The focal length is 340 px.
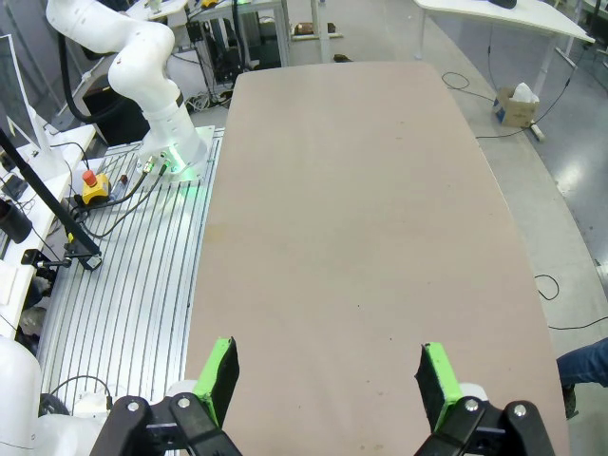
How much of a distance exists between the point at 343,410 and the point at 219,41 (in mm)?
2918

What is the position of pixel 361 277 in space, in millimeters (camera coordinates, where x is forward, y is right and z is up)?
(547, 96, -60)

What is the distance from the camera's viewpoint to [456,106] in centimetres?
77.6

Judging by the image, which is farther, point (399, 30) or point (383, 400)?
point (399, 30)

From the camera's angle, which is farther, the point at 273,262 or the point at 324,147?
the point at 324,147

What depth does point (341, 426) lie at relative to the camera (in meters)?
0.421

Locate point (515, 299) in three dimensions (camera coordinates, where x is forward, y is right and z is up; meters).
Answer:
(0.488, 0.358, -0.099)

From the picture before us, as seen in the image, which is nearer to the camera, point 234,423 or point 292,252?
point 234,423

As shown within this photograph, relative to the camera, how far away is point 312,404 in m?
0.444

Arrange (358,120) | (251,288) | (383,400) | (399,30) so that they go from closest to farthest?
(383,400), (251,288), (358,120), (399,30)

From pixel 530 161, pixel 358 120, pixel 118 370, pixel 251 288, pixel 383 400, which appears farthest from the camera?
pixel 530 161

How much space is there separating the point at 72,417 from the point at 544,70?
275.1 cm

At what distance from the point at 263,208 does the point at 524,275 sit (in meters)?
0.504

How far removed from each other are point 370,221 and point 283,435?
38.8 cm

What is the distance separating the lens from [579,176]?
1.757 meters

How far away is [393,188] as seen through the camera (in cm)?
64.3

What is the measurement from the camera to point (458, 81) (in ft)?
7.907

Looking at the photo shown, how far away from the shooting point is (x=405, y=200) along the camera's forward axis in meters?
0.623

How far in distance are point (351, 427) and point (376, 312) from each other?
7.09 inches

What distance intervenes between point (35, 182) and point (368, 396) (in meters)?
0.669

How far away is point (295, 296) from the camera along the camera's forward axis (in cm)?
53.9

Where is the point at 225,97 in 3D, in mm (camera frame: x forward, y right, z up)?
(2475, -612, 1137)

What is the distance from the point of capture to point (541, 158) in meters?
1.877
